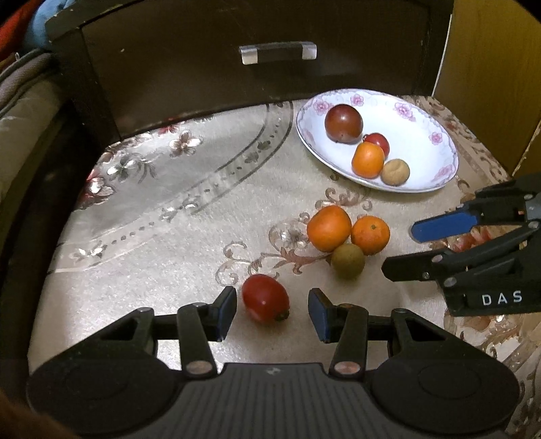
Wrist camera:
Question: Camera-to-plate range in centimeters?
Answer: 25.3

Question: Depth reading at the orange @ <329, 227> in centimeters?
Answer: 17.6

Question: If I'm looking through this camera, how far away is the red tomato @ <265, 298> in centimeters?
Answer: 14.4

Question: I'd like to know the width of the orange @ <329, 227>. I need it in centimeters.
Answer: 3.4

